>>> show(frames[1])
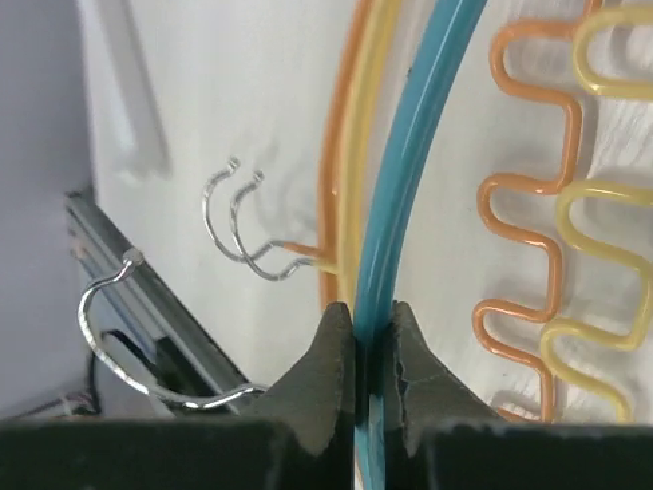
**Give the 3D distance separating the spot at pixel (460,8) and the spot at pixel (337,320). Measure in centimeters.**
6.7

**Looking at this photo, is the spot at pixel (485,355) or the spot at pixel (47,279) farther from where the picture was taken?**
spot at pixel (47,279)

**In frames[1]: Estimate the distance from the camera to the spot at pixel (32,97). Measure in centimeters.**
55.1

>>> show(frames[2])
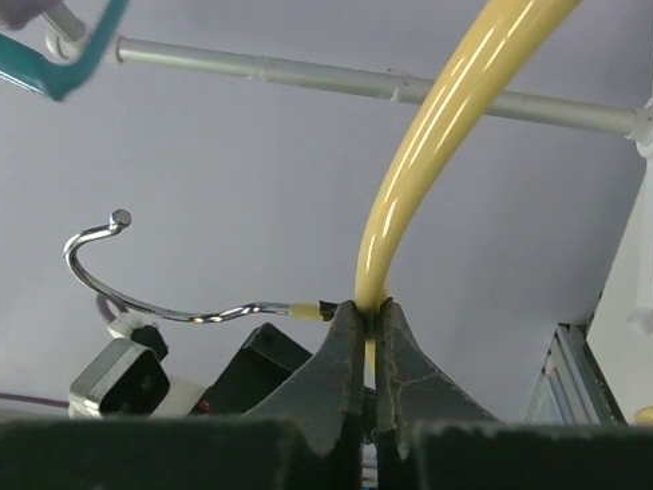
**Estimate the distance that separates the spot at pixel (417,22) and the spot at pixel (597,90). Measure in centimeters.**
20.4

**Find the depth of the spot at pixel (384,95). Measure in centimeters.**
50.1

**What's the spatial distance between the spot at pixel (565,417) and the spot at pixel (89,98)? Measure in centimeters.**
65.3

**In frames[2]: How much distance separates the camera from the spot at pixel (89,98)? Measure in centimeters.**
65.8

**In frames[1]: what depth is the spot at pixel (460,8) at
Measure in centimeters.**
9.0

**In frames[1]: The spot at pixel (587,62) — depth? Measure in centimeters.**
16.0

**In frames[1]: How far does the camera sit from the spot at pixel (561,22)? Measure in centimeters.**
16.3

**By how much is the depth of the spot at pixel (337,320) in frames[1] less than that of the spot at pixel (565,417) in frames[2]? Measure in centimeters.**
53.4

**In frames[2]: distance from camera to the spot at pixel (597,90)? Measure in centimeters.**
59.1

